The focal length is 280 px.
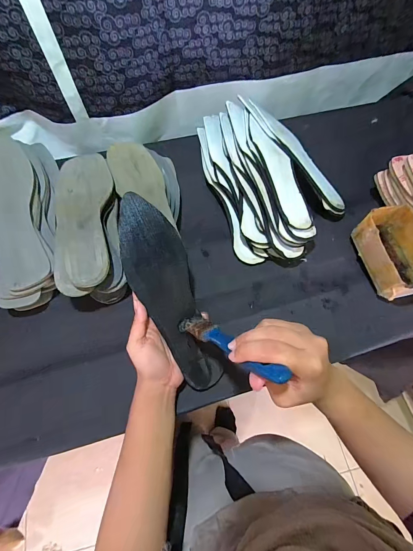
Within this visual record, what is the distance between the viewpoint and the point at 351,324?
16.25 inches

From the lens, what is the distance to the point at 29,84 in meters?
0.529

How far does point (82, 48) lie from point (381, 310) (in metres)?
0.677

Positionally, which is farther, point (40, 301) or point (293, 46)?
point (293, 46)

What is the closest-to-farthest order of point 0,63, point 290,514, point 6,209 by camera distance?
point 290,514 → point 6,209 → point 0,63

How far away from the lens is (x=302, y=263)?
454 mm

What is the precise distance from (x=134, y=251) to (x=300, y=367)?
0.730ft

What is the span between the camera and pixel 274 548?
0.211 metres

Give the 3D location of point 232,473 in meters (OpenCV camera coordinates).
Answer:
(0.035, 0.262, 0.372)

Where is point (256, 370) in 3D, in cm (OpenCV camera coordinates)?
(4.2, 8.0, 23.7)

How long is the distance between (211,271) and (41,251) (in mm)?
244

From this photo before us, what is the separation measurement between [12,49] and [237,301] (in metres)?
0.566

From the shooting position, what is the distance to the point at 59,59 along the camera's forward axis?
0.511 metres

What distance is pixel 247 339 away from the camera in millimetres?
246

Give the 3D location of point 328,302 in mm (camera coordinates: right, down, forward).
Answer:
(185, 42, 428)

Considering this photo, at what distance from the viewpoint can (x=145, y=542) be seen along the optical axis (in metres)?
0.295

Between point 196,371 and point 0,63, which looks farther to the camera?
point 0,63

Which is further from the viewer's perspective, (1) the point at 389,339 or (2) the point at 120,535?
(1) the point at 389,339

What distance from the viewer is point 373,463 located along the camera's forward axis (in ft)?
0.981

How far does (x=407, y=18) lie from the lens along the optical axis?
66.7cm

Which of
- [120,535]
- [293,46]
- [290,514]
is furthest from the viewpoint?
[293,46]

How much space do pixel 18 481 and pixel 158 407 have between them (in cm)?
65.6

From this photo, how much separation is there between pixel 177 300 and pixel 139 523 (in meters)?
0.241
